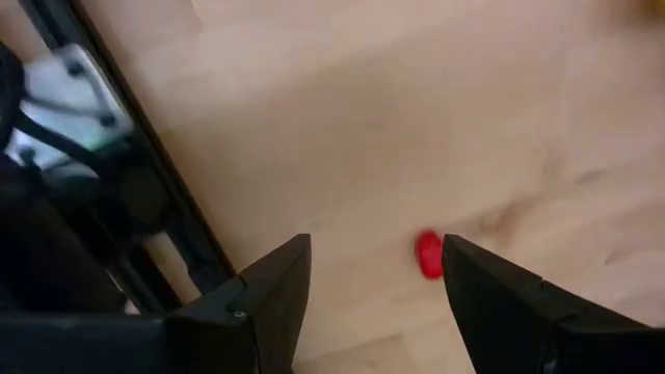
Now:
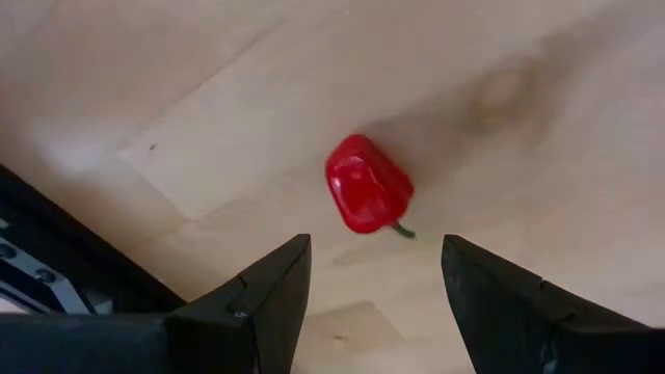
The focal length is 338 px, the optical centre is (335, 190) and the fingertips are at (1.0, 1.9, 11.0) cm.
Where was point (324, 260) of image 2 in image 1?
[384, 298]
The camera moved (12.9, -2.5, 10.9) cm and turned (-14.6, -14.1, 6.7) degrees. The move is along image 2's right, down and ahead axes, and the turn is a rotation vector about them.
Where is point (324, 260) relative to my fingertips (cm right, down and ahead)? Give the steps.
Match in image 1: (384, 298)
Lens distortion: small
Corrected for the turn = (384, 298) rotated by (14.6, 14.1, -6.7) degrees = (478, 201)
Shift in x = 478 - 324 = 154 px
Pixels from centre = 478 - 335 = 143 px
Depth = (focal length · move right - pixels from centre · move ahead) / shift = (338 · 12.9 - 143 · 10.9) / 154 = (4360.2 - 1558.7) / 154 = 2801.5 / 154 = 18.2 cm
Right of the camera = (x - centre x) · depth / focal length = (324 - 335) · 18.2 / 338 = -0.6 cm
Down from the camera = (y - centre y) · depth / focal length = (260 - 190) · 18.2 / 338 = 3.8 cm
Offset = (right, down, depth) - fingertips = (-0.6, 3.8, 18.2) - (1.0, 1.9, 11.0) = (-1.6, 1.9, 7.2) cm
Would closing now pinch that exact spot? no
